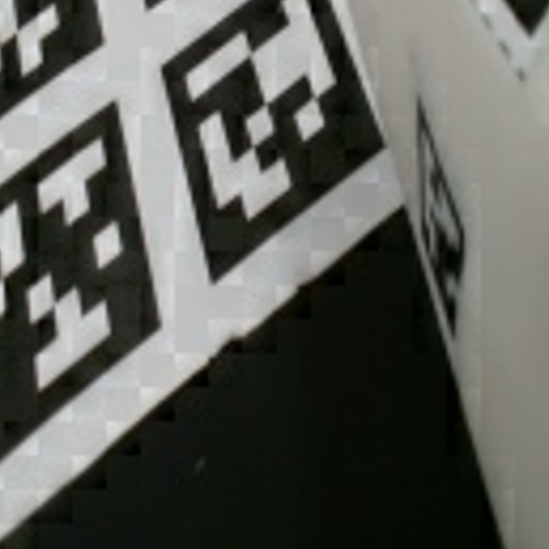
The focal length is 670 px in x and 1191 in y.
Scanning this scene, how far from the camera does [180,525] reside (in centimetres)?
15.0

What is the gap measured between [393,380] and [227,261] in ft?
0.150

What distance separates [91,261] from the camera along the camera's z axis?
17.8 centimetres

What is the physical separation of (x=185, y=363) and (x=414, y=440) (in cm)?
5.5

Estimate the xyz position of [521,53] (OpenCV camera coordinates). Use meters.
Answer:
(0.033, -0.017, 0.088)

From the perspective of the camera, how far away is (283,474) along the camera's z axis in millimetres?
148

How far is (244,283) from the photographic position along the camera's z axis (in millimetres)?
166

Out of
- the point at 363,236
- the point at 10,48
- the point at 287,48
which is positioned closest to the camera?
the point at 363,236

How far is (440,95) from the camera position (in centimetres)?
10.4

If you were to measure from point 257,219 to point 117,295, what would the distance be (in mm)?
37

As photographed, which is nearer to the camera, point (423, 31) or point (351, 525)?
point (423, 31)

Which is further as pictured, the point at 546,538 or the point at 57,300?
the point at 57,300

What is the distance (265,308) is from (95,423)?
4.3cm

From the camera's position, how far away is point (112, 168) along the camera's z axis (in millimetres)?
187

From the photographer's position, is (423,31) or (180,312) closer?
(423,31)

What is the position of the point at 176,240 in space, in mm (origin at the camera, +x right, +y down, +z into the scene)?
(-25, -5, 174)

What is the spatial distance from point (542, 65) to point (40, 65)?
0.160m

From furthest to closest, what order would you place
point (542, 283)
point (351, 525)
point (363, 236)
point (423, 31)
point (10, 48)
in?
point (10, 48) > point (363, 236) > point (351, 525) > point (423, 31) > point (542, 283)

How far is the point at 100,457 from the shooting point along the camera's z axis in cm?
16.0

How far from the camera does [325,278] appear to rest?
16.1cm

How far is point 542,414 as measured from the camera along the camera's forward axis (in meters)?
0.082

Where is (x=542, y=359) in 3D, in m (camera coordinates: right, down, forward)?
(0.033, 0.006, 0.082)

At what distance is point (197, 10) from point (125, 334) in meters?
0.062
